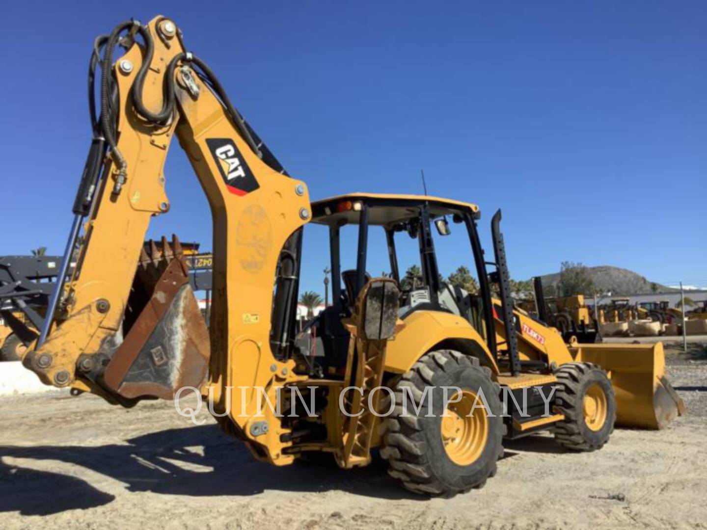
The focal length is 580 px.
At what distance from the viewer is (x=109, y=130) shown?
13.6 ft

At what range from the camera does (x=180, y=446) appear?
305 inches

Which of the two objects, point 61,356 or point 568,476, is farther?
point 568,476

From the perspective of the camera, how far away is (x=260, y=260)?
4.78 m

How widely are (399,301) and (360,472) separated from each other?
1.94m

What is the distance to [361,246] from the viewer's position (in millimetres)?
5449

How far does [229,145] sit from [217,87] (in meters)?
0.49

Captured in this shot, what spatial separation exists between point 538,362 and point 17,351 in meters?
5.83

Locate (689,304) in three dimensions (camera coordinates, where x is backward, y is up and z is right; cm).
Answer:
(-4456, -308, 2584)

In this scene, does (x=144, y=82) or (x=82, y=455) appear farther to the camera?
(x=82, y=455)

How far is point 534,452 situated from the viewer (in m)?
6.94

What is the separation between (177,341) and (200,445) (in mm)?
4020

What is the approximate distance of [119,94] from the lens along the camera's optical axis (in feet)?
13.8

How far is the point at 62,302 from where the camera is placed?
393 cm

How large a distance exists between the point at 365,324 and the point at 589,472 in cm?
314

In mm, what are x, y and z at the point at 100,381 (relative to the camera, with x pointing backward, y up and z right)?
(-3943, -791, -1721)

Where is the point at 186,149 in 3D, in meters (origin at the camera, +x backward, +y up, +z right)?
(-4.68, 0.93, -1.35)

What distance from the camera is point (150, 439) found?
825 centimetres

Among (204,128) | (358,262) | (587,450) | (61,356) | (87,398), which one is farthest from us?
(87,398)

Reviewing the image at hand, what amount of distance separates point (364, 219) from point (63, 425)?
7.21m

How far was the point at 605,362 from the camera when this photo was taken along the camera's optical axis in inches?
328

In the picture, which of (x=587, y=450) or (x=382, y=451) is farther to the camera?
(x=587, y=450)

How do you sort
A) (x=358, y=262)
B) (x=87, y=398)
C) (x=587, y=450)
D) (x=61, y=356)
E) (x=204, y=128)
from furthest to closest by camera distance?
(x=87, y=398) → (x=587, y=450) → (x=358, y=262) → (x=204, y=128) → (x=61, y=356)
